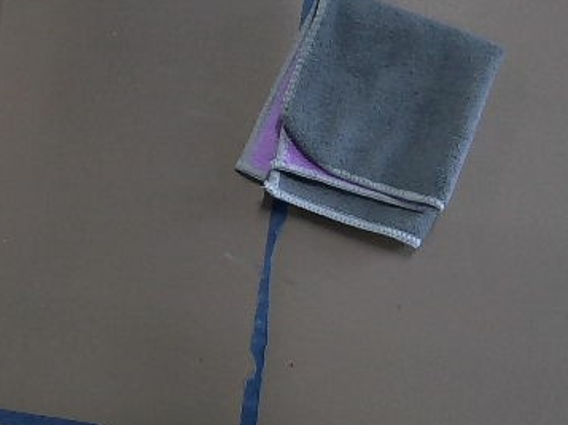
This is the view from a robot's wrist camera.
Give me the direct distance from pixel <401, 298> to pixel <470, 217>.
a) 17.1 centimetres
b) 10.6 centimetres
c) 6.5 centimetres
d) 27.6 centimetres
c
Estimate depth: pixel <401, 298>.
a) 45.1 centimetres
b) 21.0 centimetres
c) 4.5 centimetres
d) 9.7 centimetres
a
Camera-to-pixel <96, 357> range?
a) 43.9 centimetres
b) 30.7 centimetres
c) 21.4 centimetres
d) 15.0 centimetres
a
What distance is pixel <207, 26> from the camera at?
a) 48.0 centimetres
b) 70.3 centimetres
a
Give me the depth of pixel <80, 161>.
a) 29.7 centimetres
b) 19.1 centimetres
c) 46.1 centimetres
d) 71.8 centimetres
c
